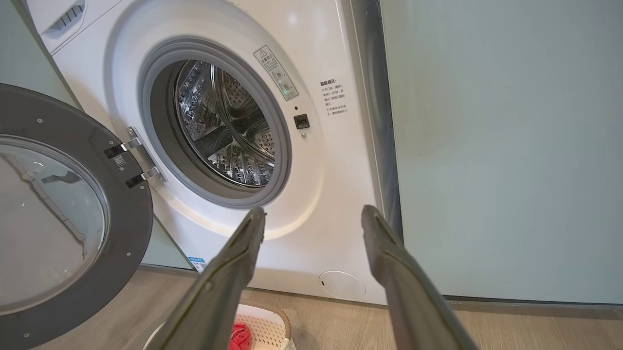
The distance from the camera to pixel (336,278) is 55 centimetres.
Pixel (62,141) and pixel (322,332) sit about 67 centimetres from each other.
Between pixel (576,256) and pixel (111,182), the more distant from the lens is pixel (111,182).
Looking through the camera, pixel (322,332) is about 57 centimetres away.
